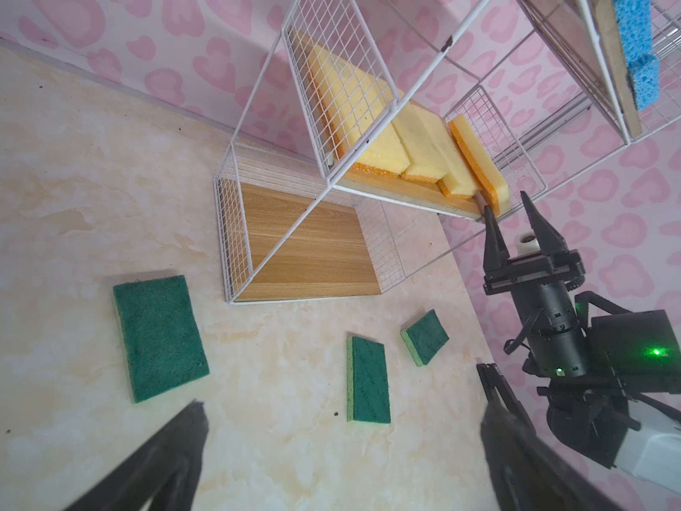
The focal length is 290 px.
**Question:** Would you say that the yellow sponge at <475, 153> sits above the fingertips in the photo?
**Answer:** Yes.

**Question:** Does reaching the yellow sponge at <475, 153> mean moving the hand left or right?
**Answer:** I'd say right.

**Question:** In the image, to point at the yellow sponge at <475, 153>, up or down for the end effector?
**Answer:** That's a move up.

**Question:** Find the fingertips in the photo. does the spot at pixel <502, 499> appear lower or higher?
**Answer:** The spot at pixel <502, 499> is lower in the photo.

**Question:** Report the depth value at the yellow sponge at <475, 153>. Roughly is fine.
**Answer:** The depth is 0.36 m.

